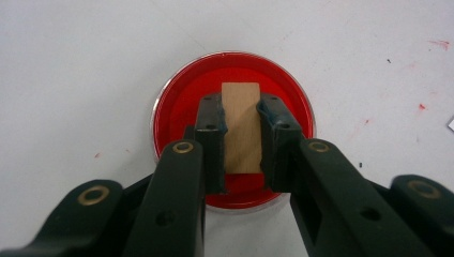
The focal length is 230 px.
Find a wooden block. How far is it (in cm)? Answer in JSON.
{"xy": [240, 93], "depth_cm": 9.6}
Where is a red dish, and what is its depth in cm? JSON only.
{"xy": [232, 66], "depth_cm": 11.8}
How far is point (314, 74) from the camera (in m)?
0.13
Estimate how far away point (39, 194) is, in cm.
11.4
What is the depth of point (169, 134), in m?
0.11
